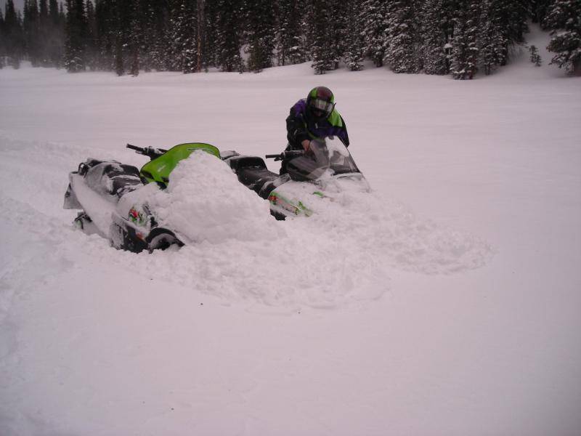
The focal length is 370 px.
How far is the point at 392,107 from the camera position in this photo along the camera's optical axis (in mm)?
16016

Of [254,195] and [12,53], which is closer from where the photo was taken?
[254,195]

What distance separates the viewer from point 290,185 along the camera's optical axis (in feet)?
16.1

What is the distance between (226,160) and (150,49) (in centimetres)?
5371

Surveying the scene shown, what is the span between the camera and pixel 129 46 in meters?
47.4

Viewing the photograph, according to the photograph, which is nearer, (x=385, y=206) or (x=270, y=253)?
(x=270, y=253)

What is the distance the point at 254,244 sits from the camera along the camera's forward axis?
3.28 meters

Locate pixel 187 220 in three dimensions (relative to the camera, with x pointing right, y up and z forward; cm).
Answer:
(-94, -2, 338)

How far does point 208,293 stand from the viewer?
9.32 ft

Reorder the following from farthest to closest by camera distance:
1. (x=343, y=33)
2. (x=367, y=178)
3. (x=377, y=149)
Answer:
1. (x=343, y=33)
2. (x=377, y=149)
3. (x=367, y=178)

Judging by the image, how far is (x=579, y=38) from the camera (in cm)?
1884

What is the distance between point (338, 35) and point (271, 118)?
25.2 metres

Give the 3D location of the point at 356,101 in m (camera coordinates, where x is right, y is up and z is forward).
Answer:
(3.20, 5.61, 17.80)

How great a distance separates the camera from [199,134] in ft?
37.4

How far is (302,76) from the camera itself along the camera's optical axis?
1195 inches

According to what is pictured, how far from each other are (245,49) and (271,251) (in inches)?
1869

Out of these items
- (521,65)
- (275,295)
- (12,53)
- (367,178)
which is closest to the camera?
(275,295)

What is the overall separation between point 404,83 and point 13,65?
8653 cm

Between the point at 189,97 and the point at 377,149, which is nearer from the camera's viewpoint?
the point at 377,149

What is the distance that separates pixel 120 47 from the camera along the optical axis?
47969 mm

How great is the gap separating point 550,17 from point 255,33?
28.2 m

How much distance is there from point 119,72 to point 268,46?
761 inches

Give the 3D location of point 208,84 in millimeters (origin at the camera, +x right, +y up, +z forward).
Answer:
(-5797, 9456, 26234)
